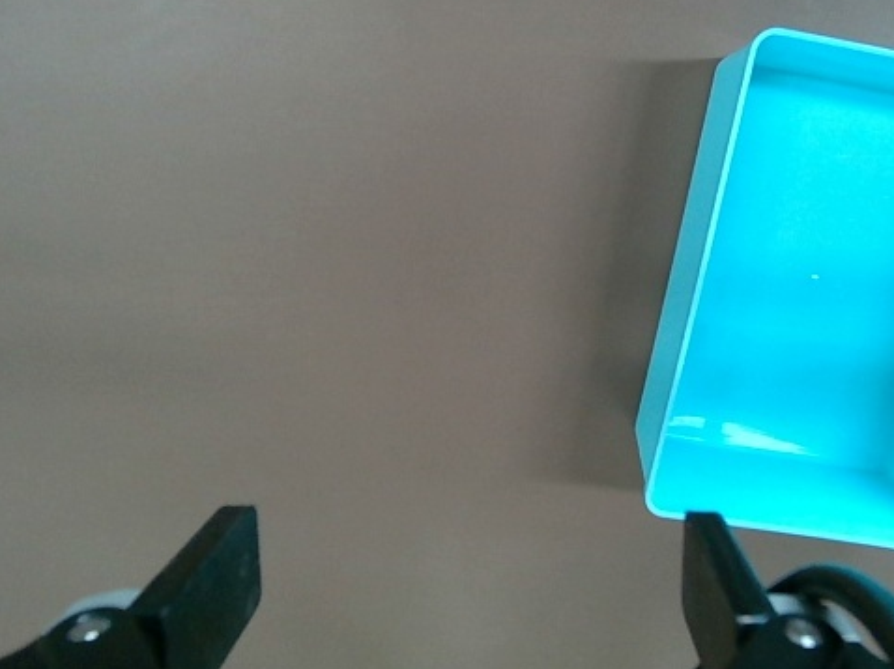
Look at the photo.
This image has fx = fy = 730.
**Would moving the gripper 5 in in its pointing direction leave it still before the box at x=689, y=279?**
yep

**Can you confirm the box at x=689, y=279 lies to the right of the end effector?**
yep

